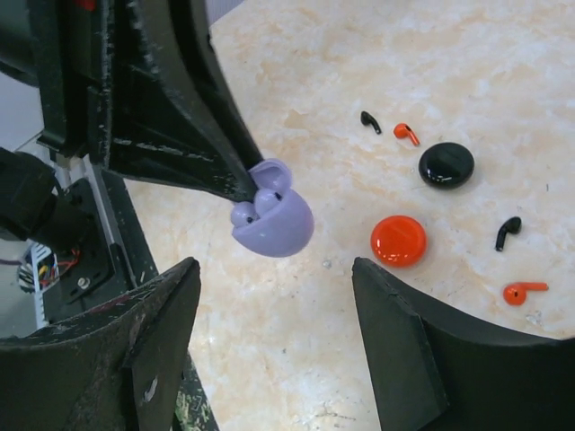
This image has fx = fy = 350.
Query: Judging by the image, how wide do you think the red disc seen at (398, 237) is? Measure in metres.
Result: 0.047 metres.
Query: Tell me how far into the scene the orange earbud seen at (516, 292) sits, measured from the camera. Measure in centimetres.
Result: 27.0 centimetres.
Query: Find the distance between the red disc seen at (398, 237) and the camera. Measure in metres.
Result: 0.311 metres.
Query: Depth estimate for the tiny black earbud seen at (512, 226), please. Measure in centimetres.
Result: 29.2 centimetres.
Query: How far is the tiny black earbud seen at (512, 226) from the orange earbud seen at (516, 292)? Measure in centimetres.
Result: 5.6 centimetres.
